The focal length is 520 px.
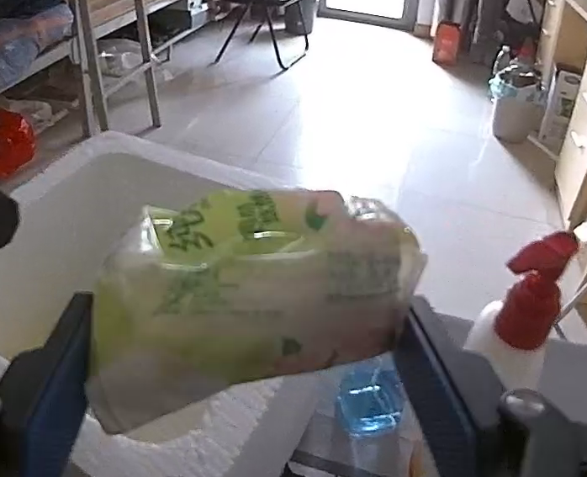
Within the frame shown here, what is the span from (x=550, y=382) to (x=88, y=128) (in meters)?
2.04

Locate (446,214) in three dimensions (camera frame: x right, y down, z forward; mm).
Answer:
(568, -77, 1854)

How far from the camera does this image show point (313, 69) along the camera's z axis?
2781 millimetres

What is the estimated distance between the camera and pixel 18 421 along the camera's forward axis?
6.9 centimetres

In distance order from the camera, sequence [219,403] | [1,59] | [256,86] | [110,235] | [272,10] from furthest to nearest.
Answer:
[272,10]
[256,86]
[1,59]
[110,235]
[219,403]

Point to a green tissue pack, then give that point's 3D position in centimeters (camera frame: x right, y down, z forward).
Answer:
(248,294), at (-0.8, 1.1, 9.7)

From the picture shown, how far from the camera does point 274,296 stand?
0.10m

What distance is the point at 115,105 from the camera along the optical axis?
225.9cm

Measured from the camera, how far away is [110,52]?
2.09 meters

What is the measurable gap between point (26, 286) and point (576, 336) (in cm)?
151.3

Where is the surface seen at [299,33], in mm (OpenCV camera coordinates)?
(55, -1328, 3176)

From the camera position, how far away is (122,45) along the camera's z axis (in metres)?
2.19

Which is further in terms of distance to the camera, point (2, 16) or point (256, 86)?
point (256, 86)

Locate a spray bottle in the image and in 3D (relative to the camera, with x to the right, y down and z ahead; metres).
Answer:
(517, 320), at (0.099, 0.038, 0.211)

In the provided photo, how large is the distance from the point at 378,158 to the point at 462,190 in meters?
0.38

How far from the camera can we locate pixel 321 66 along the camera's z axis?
9.226 feet

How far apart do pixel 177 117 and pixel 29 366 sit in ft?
7.47

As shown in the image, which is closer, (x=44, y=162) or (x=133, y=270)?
(x=133, y=270)

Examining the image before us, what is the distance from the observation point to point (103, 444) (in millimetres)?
151
